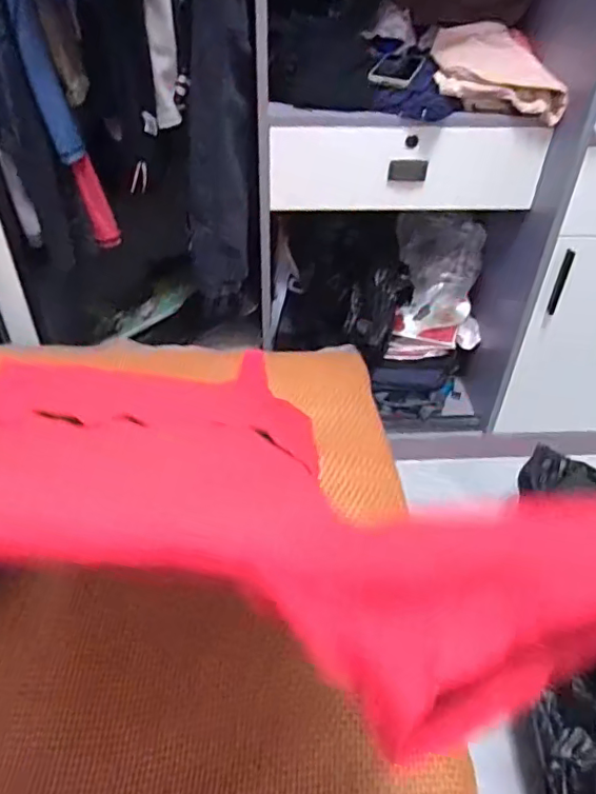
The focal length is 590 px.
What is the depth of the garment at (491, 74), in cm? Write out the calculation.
Edges: (432, 58), (565, 84)
Physical span ≈ 24.4 cm
Span in the image = sqrt((565 - 432)^2 + (84 - 58)^2) = 136 px
Depth = focal length * physical span / span in the image = 590 * 24.4 / 136 = 105.9 cm
